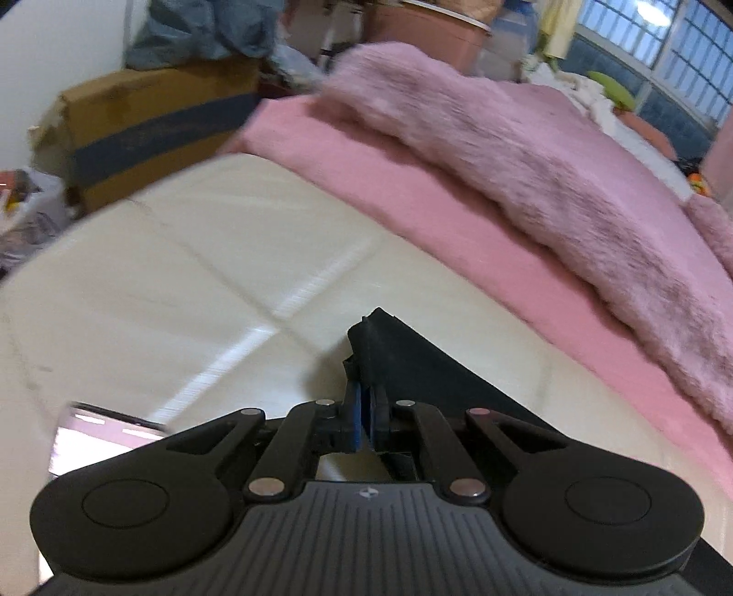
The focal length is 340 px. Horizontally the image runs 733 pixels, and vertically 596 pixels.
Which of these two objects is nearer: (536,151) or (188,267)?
(188,267)

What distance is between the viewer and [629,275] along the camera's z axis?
28.5 cm

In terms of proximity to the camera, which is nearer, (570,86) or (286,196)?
(286,196)

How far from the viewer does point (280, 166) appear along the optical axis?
1.181 ft

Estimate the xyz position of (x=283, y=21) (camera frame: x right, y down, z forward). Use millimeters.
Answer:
(-325, -1114, 953)

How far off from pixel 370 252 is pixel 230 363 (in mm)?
159

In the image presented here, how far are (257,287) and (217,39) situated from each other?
87.8 cm

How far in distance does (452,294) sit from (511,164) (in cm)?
15.1

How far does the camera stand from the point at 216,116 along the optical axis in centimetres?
87.5

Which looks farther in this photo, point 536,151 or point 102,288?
point 536,151

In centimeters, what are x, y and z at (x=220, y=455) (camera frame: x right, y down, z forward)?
(-3.3, 3.4, 6.7)

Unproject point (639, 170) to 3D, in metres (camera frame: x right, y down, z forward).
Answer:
(1.179, -0.588, 1.028)

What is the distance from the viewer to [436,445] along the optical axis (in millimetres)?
76

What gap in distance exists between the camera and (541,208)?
0.30 m

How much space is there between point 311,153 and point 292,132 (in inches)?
1.95

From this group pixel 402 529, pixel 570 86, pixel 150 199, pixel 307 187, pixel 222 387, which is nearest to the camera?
pixel 402 529

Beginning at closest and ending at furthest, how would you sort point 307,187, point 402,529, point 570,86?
point 402,529 < point 307,187 < point 570,86

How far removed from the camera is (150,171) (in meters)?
0.79

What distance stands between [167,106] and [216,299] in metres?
0.85

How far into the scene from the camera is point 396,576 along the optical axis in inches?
1.50

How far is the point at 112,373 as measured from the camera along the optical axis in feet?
0.56

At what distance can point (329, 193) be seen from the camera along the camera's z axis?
1.145 ft

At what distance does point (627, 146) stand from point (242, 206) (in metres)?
1.99
